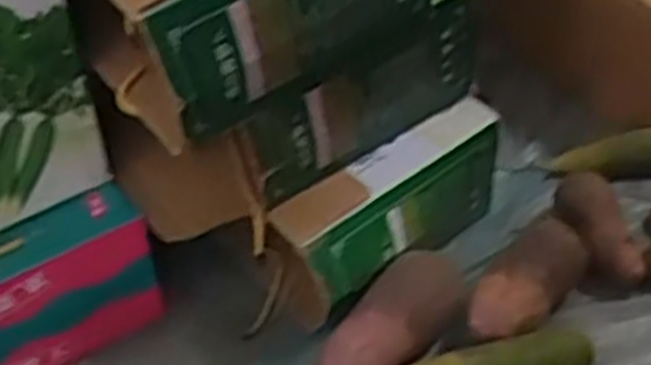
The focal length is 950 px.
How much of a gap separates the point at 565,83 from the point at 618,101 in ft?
0.252

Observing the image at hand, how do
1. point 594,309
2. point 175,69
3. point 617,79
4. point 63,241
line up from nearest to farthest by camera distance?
point 175,69 < point 63,241 < point 594,309 < point 617,79

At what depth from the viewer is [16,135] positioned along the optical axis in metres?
0.821

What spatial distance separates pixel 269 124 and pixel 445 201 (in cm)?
23.0

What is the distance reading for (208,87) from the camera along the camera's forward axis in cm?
72.8

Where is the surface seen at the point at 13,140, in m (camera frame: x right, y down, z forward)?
(-0.267, -0.036, 0.822)

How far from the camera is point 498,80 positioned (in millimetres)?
1270

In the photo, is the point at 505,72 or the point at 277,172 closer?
the point at 277,172

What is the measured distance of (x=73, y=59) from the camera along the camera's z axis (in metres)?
0.820

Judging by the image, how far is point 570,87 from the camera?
1252 millimetres

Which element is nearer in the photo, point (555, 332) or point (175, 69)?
point (175, 69)

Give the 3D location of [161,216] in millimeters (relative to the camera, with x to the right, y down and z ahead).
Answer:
(-163, 34, 949)

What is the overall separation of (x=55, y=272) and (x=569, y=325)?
19.13 inches

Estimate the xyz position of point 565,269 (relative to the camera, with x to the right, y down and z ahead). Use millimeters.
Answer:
(244, 89, 957)

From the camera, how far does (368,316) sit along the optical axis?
2.887 feet

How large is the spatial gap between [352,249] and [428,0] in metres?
0.240

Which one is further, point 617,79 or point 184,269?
point 617,79

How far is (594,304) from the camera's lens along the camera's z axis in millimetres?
946

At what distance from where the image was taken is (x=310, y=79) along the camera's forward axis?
79.5 centimetres

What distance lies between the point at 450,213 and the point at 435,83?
0.135 metres

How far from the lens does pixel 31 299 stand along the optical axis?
2.784 ft

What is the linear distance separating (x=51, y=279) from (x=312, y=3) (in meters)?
0.341

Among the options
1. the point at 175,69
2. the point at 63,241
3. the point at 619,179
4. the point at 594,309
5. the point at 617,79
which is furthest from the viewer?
the point at 617,79
